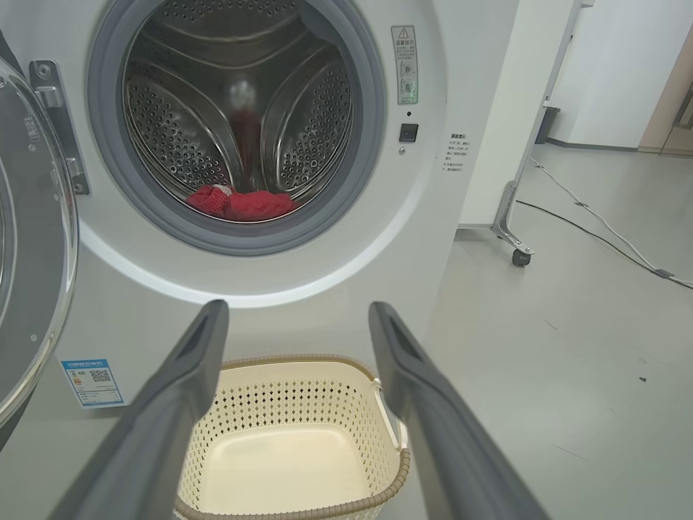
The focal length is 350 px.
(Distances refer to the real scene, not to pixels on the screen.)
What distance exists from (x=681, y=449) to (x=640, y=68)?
337.1 cm

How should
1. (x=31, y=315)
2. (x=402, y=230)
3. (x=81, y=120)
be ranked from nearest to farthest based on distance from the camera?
(x=31, y=315)
(x=81, y=120)
(x=402, y=230)

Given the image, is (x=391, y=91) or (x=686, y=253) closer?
(x=391, y=91)

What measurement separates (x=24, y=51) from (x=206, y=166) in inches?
17.21

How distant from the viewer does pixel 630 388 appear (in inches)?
29.65

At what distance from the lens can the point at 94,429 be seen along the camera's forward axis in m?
0.496

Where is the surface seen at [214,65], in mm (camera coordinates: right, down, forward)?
(-241, -356, 629)

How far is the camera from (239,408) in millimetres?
506

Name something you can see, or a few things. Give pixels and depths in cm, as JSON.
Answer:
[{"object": "washing machine", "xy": [131, 326], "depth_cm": 43.9}]

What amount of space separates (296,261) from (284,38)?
0.408m

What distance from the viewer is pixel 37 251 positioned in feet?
0.842

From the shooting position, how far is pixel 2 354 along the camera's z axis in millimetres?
227

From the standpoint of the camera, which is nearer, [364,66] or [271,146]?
[364,66]

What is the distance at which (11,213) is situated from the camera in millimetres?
247

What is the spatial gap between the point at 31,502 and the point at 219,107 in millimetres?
710

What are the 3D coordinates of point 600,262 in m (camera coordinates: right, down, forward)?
(0.858, 0.011, 1.274)

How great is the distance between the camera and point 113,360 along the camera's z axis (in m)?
0.460

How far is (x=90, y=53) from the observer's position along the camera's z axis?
1.030 feet
